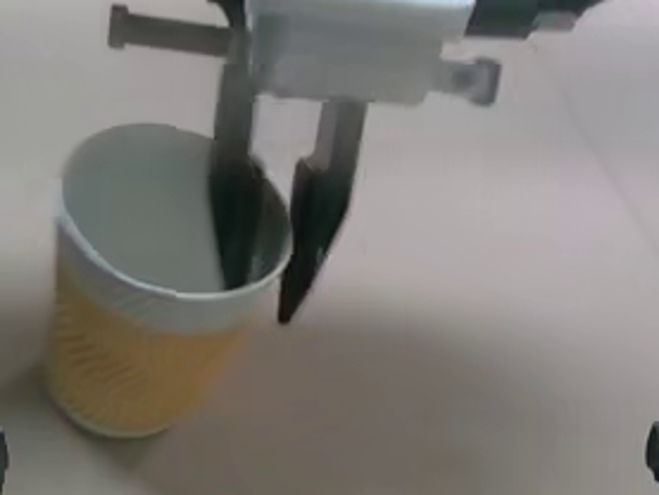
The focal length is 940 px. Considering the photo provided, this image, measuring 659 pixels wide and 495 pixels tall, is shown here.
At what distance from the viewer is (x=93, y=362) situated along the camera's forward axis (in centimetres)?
28.6

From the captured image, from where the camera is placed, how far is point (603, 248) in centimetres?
47.5

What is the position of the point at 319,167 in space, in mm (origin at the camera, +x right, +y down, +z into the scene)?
(-3, -22, 277)

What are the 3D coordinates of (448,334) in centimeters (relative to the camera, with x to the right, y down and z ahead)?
(4.9, 3.7, 40.0)

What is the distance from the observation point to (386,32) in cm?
20.7

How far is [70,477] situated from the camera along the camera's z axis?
1.002 ft

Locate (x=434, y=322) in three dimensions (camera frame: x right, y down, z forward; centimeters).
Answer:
(4.4, 3.2, 40.2)

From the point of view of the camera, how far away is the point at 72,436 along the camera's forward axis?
1.040 feet

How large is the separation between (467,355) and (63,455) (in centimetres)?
17.2

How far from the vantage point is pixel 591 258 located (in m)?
0.467

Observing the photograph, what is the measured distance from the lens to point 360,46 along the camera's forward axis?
0.210m

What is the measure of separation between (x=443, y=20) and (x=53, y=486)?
7.68 inches

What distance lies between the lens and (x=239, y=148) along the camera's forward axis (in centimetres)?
28.5

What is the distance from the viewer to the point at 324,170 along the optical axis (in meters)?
0.276
